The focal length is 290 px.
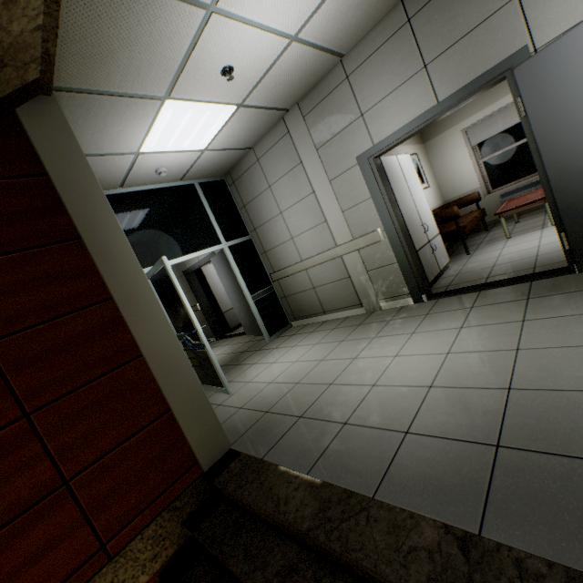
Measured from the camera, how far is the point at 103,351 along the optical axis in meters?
2.15

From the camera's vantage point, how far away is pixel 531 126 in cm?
271

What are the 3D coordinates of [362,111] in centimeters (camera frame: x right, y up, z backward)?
(90, 228, -370)

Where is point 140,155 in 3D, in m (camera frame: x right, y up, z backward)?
(-1.93, 1.74, -3.73)

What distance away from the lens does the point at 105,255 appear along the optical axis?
226cm

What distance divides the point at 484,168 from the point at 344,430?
307 inches

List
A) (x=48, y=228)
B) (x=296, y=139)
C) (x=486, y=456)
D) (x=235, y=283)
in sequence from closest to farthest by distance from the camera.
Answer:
1. (x=486, y=456)
2. (x=48, y=228)
3. (x=296, y=139)
4. (x=235, y=283)

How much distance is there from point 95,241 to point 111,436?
144cm

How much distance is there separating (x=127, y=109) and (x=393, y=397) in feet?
11.8

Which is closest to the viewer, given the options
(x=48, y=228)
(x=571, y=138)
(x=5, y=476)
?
(x=5, y=476)

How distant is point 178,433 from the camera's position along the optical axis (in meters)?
2.37

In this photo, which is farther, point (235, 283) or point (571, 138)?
point (235, 283)

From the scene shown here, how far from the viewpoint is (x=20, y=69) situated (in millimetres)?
1855

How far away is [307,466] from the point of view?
1966 mm

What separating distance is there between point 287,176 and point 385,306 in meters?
2.63

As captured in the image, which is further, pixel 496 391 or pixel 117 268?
pixel 117 268

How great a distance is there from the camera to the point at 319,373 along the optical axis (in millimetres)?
3314

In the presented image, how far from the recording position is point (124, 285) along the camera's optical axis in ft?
7.57

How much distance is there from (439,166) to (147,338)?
27.0ft

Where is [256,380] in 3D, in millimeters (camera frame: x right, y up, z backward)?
(-476, -1205, -3955)

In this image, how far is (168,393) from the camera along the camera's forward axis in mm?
2359

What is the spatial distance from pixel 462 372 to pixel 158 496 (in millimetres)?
2483

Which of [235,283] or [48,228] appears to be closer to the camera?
[48,228]
